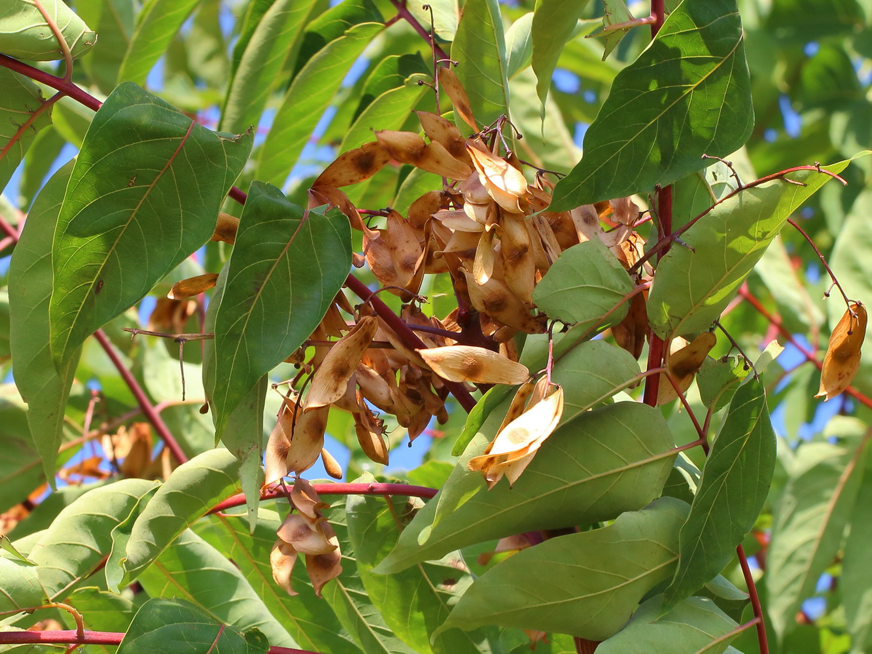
<question>will need to grip the curled dry seed at (473, 365), how wide is it
In cm, please.</question>
<answer>It measures about 1.1 centimeters.</answer>
<question>Work out how long the curled dry seed at (473, 365) is. In cm, please.</question>
<answer>My estimate is 3.7 centimeters.</answer>
<question>Looking at the red stem at (333, 492), how wide is it, in cm?</question>
<answer>0.4 centimeters, roughly.</answer>
